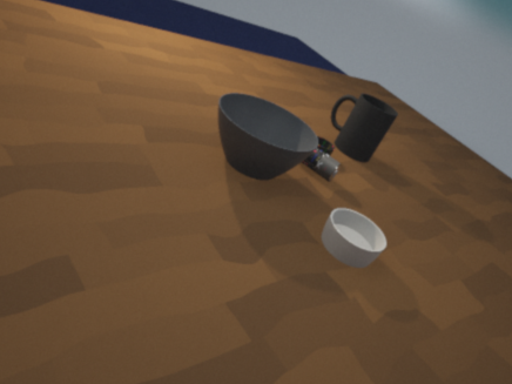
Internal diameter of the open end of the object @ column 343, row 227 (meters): 0.070
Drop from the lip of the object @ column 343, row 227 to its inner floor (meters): 0.023
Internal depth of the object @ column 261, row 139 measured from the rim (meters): 0.062
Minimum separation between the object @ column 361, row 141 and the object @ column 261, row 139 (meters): 0.171
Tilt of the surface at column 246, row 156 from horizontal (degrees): 64
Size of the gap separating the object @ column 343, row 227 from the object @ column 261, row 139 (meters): 0.076
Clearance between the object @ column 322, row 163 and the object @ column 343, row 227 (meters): 0.104
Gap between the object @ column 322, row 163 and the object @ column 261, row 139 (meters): 0.034
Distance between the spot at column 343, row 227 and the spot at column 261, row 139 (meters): 0.182
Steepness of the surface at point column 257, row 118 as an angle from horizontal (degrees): 67
